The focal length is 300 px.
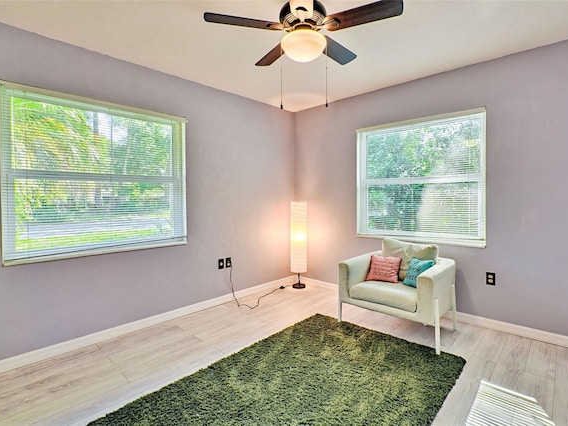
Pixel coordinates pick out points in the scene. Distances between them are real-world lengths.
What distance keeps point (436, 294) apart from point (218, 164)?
8.41ft

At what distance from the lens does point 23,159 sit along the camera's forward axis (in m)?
2.32

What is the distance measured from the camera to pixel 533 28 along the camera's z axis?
2.17 meters

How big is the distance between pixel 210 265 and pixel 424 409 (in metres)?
2.46

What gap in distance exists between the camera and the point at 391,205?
349cm

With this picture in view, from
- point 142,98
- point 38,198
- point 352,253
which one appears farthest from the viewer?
point 352,253

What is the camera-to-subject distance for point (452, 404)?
175cm

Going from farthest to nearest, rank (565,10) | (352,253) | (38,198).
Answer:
(352,253)
(38,198)
(565,10)

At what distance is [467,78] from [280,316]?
9.73 feet

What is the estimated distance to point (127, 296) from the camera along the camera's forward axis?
283 cm

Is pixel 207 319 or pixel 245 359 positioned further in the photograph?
pixel 207 319

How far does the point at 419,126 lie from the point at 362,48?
1.16 m

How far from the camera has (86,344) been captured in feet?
8.50

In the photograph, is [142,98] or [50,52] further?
[142,98]

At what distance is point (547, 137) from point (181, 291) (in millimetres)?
3645

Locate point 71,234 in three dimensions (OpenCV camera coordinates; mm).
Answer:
(-1744, 177, 2558)

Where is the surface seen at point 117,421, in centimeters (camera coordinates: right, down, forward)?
(-90, 114, 168)

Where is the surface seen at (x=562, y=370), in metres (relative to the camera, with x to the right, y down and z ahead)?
(1.95, 1.10, 2.05)

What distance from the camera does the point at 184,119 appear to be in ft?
10.4

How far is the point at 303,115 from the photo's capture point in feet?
14.0

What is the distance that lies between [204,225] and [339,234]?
169cm

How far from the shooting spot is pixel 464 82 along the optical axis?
2852mm

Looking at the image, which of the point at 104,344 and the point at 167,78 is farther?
the point at 167,78
